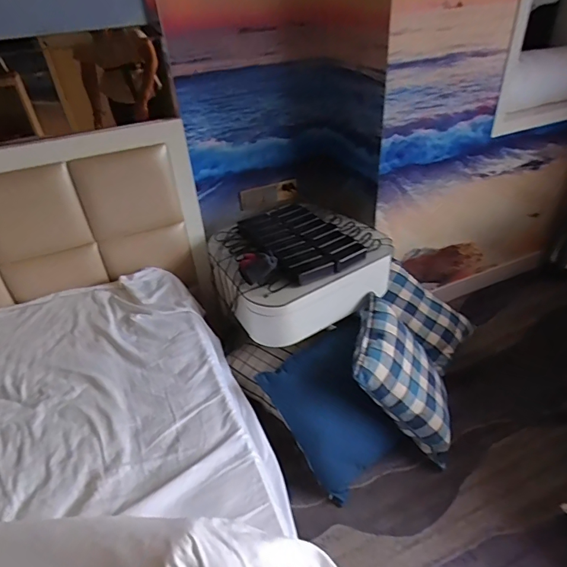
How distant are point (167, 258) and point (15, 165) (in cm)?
53.8

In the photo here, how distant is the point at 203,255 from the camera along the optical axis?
157.1 cm

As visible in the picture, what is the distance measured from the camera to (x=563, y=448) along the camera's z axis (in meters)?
1.36

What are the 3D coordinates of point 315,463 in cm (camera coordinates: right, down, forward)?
(10.0, 55.8, 130.8)

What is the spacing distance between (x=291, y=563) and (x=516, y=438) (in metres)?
1.05

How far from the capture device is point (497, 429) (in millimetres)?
1490

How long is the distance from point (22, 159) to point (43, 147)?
7.0 cm

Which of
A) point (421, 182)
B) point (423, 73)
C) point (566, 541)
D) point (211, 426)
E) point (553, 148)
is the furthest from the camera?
point (553, 148)

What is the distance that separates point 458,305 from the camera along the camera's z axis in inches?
79.31

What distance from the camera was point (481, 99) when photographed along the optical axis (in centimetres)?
155.5

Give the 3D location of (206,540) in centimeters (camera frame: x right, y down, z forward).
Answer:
(-11.8, 39.2, 64.4)

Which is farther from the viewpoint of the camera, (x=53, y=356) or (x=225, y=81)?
(x=225, y=81)

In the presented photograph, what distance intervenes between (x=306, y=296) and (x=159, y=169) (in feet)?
2.09

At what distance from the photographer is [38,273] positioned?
4.601ft

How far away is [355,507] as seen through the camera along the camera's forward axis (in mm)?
1275

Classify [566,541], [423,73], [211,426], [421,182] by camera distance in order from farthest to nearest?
1. [421,182]
2. [423,73]
3. [566,541]
4. [211,426]

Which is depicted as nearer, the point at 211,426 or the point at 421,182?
the point at 211,426

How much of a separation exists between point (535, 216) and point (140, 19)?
1880 mm

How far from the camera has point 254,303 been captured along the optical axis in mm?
1279

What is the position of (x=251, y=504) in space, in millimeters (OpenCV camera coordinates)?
(-67, 457, 872)

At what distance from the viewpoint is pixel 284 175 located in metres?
1.77

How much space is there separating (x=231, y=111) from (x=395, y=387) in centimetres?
110.4

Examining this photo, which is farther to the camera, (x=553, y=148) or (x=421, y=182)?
(x=553, y=148)
